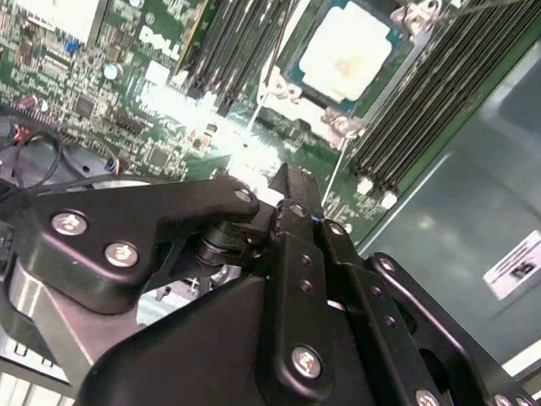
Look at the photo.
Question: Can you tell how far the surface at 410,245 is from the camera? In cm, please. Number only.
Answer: 22.9

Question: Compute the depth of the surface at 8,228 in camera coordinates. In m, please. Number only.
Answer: 0.196

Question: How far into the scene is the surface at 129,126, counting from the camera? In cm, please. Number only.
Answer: 24.8

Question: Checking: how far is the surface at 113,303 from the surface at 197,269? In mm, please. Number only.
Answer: 41

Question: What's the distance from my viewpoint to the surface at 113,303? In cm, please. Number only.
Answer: 6.9

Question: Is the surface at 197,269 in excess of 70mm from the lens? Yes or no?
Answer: yes

